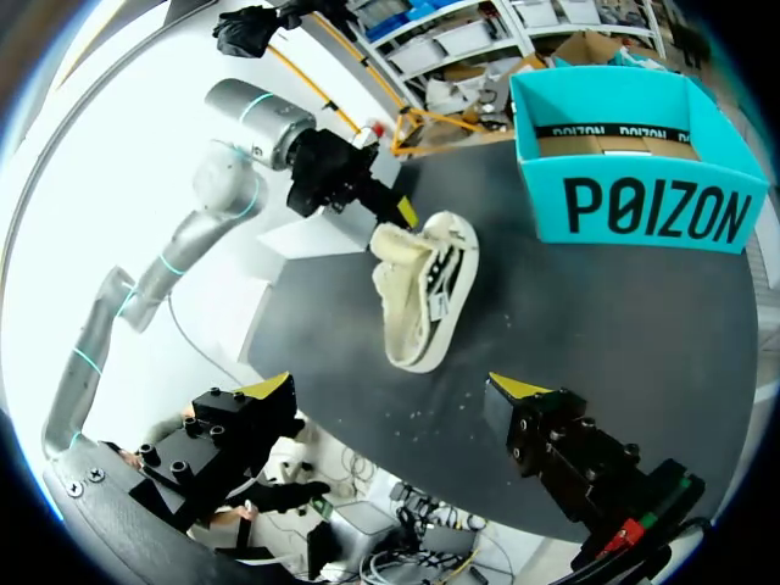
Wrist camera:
Operator: Counting items across the picture from one side, which side, right or left, should you count from for the shoe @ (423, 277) to be counted before the shoebox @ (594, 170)?
Robot: left
Operator: Suppose the shoe was accidentally set down in the shoebox's spot. To return it, should it go left or right in this view?
Robot: left
Operator: First claim: the shoe is not nearer the camera than the shoebox. Second claim: the shoebox is not nearer the camera than the shoe. Which is mistaken, the second claim or the first claim?
Robot: the second claim
Operator: If a portrait-mode effect kept the foreground crisp and blurred the background, which of the shoe or the shoebox would end up blurrier?
Robot: the shoe
